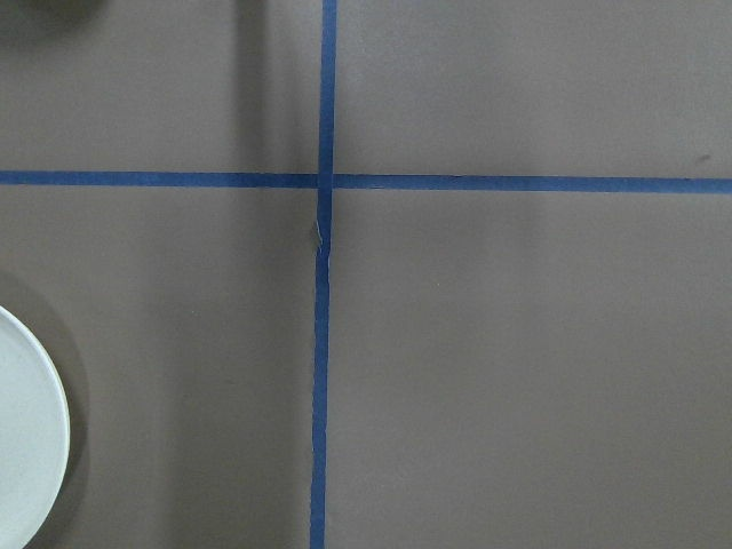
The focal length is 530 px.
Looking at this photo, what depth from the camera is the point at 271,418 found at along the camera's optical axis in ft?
1.184

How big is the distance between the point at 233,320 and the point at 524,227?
0.208 metres

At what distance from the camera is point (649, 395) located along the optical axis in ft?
1.167

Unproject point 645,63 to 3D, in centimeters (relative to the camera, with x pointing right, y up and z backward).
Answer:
(19.0, 14.3, -36.0)

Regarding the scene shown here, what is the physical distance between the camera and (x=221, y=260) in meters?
0.364

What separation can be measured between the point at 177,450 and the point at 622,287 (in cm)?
32.2

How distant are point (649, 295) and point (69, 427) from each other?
1.291 feet

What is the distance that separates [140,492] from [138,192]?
20.6 centimetres

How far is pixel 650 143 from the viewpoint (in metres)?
0.359

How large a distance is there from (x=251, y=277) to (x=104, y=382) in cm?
12.5

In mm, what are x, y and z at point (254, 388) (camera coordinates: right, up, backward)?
(-77, -79, -362)

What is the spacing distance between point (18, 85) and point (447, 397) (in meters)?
0.369

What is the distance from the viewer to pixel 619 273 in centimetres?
35.8

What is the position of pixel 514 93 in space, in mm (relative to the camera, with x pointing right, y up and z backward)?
(100, 123, -361)

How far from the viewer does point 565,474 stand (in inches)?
14.00

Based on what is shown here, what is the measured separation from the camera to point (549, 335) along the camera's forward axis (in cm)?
35.8

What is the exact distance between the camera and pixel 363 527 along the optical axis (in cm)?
35.8

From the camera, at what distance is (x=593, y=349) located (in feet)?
1.171
